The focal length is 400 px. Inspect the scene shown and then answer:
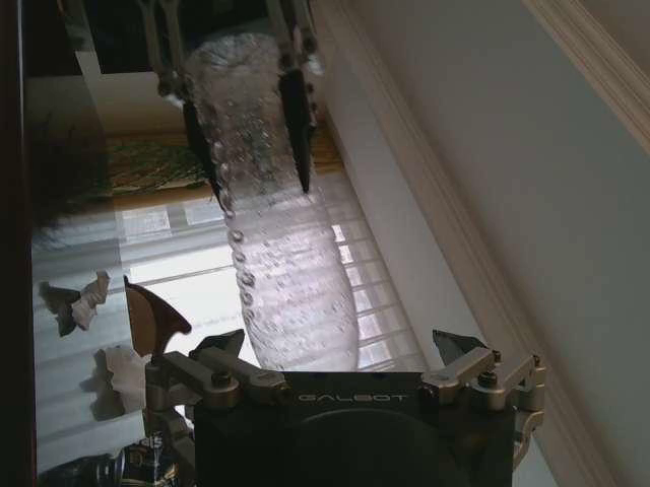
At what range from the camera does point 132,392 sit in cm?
52.2

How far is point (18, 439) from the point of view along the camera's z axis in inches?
10.14

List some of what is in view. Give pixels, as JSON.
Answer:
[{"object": "bottle", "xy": [285, 255]}]
